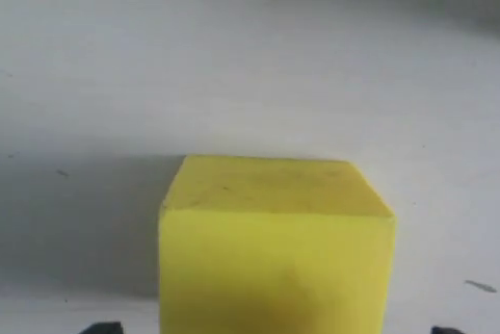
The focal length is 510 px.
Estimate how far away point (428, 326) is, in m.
0.21
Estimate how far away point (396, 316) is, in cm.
20.5
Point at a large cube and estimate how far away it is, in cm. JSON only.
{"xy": [274, 247], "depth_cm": 12.6}
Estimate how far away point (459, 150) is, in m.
0.18
